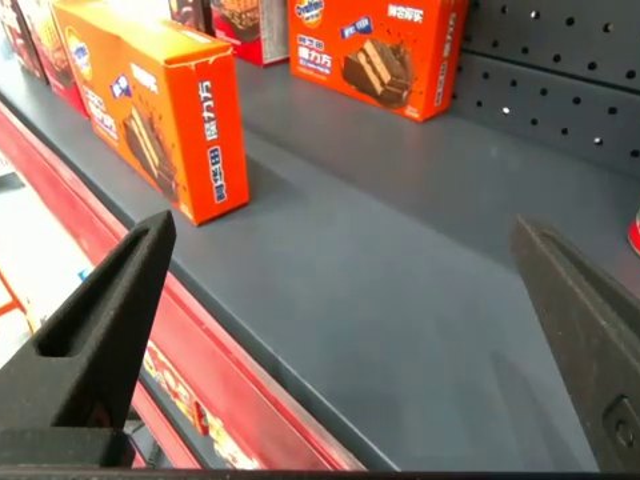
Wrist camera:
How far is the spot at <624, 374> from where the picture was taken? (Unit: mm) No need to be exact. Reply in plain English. The camera sees the spot at <624, 374> at a depth of 80 millimetres.
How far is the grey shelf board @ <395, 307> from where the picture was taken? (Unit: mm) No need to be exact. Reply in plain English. The camera sees the grey shelf board @ <395, 307> at a depth of 240 millimetres.
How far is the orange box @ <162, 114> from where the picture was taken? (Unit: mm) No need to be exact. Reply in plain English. The camera sees the orange box @ <162, 114> at a depth of 250 millimetres.
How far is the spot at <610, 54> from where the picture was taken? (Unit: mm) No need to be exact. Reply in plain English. The camera sees the spot at <610, 54> at a depth of 307 millimetres.
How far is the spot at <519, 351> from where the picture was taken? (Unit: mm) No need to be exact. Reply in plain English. The camera sees the spot at <519, 351> at a depth of 222 millimetres.
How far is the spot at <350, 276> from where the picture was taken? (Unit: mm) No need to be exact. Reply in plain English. The camera sees the spot at <350, 276> at a depth of 253 millimetres.
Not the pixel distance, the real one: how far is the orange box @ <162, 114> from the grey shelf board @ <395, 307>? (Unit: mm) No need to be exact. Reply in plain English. The Euclidean distance from the orange box @ <162, 114> to the grey shelf board @ <395, 307> measures 172 millimetres.
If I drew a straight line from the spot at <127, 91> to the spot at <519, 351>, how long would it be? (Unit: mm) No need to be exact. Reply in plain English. The estimated distance from the spot at <519, 351> to the spot at <127, 91> is 279 millimetres.
